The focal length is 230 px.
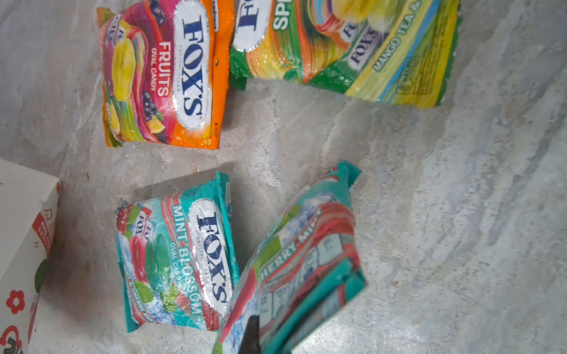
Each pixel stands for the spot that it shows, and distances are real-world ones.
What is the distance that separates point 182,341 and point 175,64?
0.870 feet

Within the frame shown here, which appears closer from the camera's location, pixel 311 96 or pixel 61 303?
pixel 311 96

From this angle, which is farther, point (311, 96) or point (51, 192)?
point (51, 192)

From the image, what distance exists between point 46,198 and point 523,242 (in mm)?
470

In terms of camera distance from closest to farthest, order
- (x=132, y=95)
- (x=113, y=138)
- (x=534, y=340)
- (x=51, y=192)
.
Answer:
(x=534, y=340), (x=132, y=95), (x=113, y=138), (x=51, y=192)

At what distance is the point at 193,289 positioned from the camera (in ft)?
0.659

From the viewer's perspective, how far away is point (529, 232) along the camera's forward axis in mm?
155

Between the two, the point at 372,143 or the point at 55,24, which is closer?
the point at 372,143

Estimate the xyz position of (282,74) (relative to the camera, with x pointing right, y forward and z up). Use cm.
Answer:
(-0.2, 18.1, 7.1)

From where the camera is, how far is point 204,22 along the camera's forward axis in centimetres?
19.9

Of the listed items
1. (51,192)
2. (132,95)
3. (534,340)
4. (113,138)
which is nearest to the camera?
(534,340)

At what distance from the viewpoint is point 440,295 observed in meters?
0.167

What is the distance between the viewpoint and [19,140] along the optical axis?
0.339m

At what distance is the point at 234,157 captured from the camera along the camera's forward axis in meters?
0.221

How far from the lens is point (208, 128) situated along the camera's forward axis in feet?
0.661

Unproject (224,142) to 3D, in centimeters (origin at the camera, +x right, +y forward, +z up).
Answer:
(-5.9, 22.4, 3.1)

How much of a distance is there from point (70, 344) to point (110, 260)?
0.161 m

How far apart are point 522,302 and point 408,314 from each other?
64 mm

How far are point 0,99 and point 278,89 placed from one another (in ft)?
1.620

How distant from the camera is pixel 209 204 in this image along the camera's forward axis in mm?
195

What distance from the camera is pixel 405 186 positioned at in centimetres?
17.6

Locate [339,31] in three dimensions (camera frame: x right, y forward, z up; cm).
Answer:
(3.6, 16.3, 8.8)
